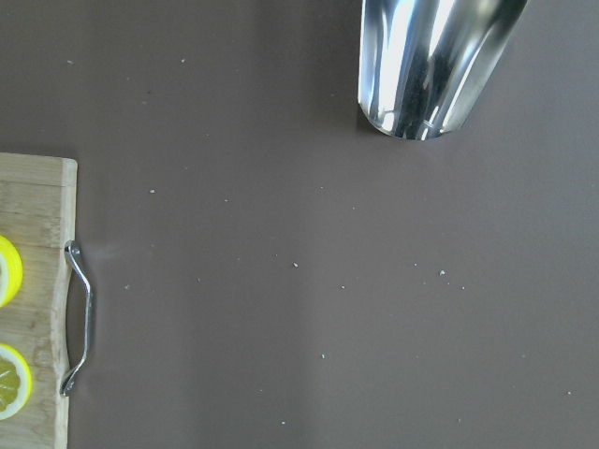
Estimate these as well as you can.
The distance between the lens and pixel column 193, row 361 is 12.8 inches.
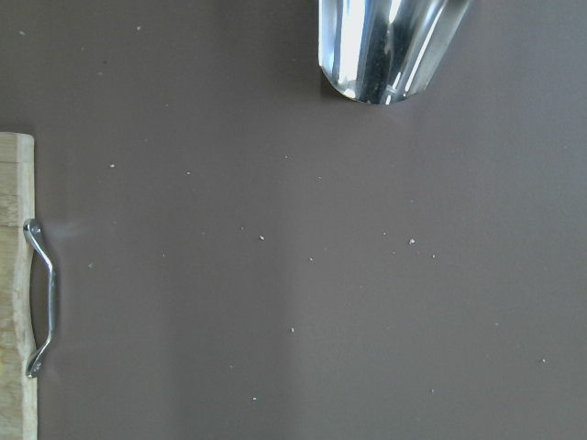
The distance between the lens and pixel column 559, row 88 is 10.6 inches.
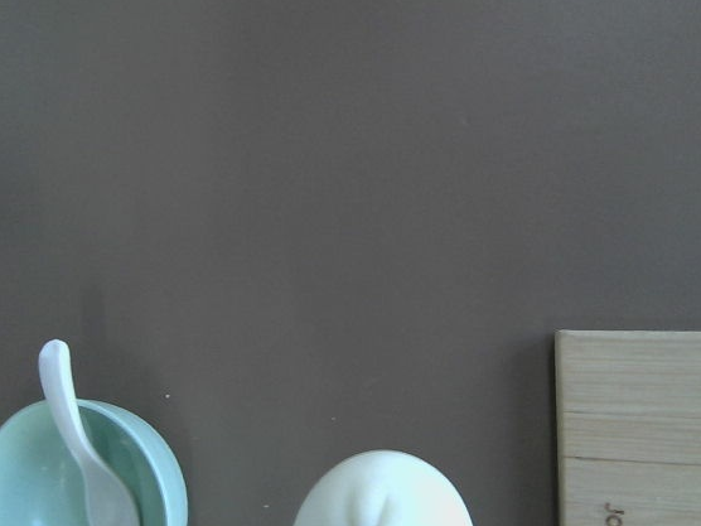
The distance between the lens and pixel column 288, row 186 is 14.3 inches.
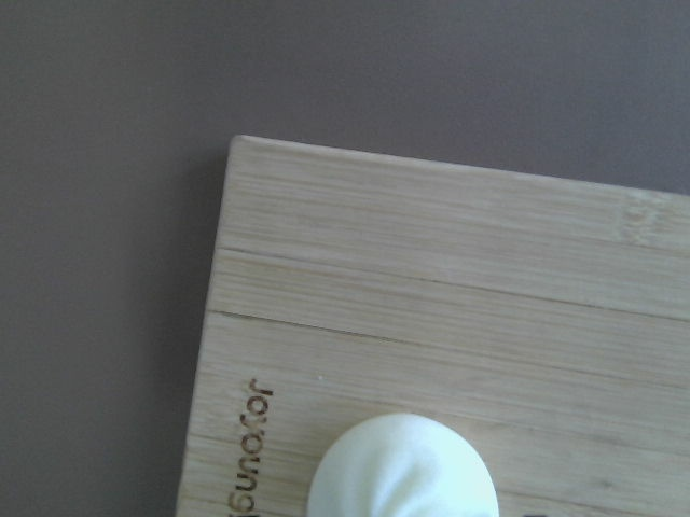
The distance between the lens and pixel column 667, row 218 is 6.6 inches.
